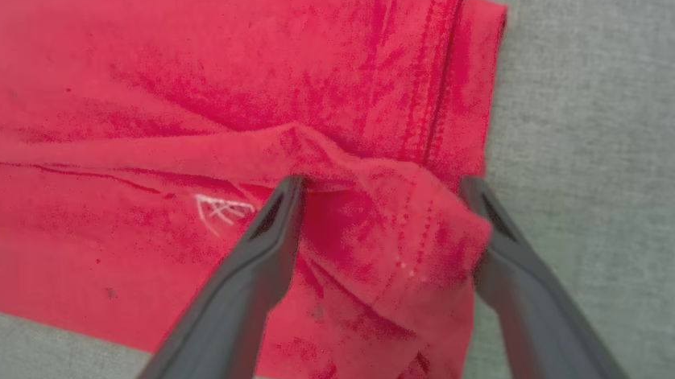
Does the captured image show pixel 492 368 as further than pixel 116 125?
No

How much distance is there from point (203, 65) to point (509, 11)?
9.6 centimetres

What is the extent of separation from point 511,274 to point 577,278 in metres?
0.049

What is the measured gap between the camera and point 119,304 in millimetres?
141

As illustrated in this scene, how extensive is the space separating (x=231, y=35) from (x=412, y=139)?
6.4 cm

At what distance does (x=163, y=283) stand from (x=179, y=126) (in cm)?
5.2

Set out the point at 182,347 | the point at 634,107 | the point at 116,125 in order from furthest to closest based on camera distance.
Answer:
1. the point at 116,125
2. the point at 634,107
3. the point at 182,347

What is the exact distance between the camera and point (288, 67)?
117 mm

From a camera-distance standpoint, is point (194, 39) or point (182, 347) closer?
point (182, 347)

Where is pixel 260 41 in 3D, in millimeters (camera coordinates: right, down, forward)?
(-23, -45, 119)

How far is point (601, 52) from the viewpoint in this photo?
10.8 cm

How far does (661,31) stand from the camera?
0.104 meters

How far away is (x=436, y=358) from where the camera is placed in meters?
0.112

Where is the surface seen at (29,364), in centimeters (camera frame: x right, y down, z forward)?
(-11.6, 6.6, 15.9)

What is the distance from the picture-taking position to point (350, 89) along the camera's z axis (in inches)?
4.45

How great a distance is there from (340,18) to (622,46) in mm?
85

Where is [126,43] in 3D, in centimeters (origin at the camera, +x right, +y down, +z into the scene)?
(-6.7, -4.7, 12.9)

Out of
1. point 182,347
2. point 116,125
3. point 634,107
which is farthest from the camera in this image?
point 116,125

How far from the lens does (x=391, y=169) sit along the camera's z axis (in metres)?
0.094

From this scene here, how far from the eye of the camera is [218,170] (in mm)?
121

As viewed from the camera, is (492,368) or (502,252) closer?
(502,252)

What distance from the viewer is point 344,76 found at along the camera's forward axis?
0.372 ft
